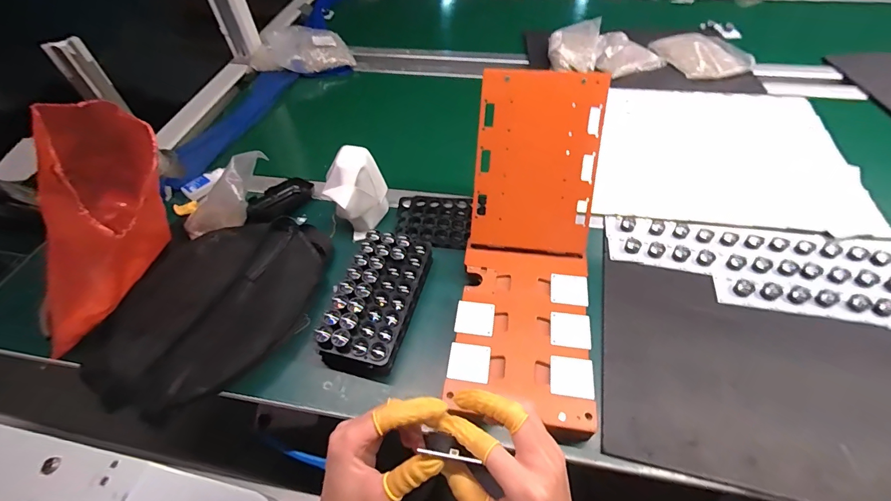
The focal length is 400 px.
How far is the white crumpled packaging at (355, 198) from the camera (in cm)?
62.7
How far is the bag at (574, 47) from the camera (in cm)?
93.7
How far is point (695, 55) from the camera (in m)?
0.922
